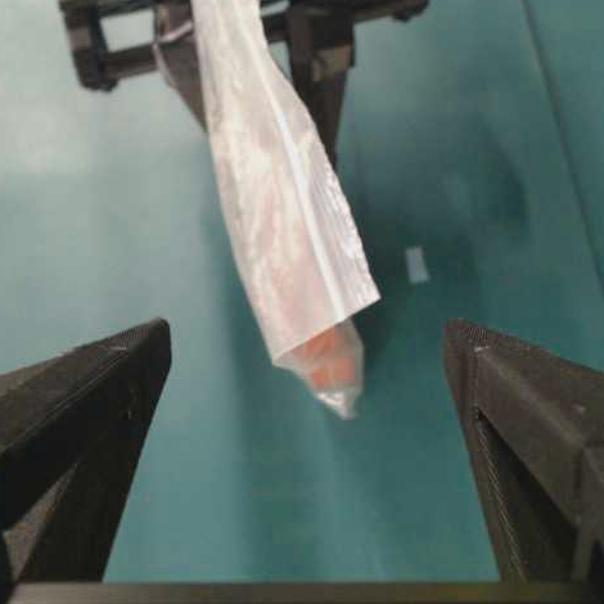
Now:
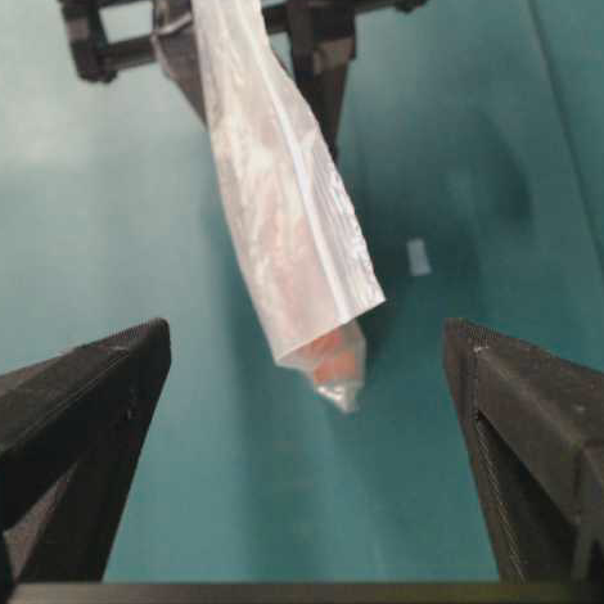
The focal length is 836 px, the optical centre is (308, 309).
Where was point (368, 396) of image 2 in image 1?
[367, 402]
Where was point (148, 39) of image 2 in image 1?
[149, 47]
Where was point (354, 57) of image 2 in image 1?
[352, 64]
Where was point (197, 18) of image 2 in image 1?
[197, 24]
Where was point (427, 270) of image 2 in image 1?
[426, 278]
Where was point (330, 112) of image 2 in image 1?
[330, 121]
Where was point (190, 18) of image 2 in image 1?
[191, 26]
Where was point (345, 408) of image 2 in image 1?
[344, 413]
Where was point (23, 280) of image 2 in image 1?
[24, 286]
